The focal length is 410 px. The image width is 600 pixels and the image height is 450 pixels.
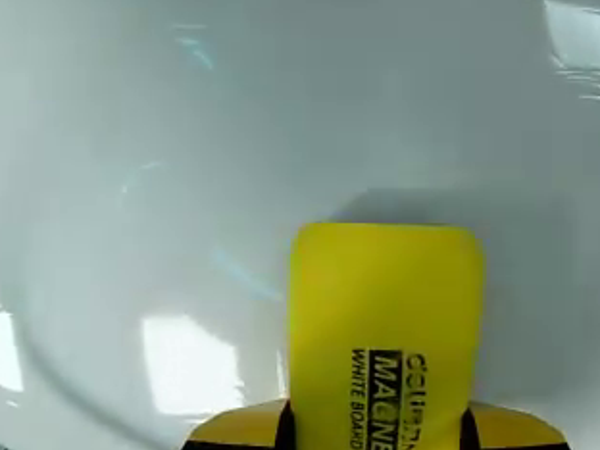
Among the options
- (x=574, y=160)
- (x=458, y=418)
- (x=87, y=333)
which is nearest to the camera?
(x=458, y=418)

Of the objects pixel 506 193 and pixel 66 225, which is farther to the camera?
pixel 66 225

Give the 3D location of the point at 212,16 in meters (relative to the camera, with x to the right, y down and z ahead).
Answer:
(-0.037, -0.080, 0.141)

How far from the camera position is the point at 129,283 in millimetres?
139

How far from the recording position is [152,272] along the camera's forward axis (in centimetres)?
13.7

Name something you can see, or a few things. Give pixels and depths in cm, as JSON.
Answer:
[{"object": "eraser", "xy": [383, 387], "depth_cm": 9.4}]

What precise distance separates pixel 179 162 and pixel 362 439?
0.347 ft

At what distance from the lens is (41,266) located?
0.484ft

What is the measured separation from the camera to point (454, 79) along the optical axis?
0.12 m

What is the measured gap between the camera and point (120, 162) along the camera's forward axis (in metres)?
0.14

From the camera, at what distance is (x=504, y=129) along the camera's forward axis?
0.12 meters

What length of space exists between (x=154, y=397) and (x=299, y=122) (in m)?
0.11

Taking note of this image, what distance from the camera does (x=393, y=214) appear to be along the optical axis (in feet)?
0.41

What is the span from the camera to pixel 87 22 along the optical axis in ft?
0.50

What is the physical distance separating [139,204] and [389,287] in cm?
9.4

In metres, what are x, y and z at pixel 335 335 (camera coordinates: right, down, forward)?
(0.008, 0.027, 0.097)

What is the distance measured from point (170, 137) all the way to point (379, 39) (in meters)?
0.08

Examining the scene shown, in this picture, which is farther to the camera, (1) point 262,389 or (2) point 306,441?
(1) point 262,389
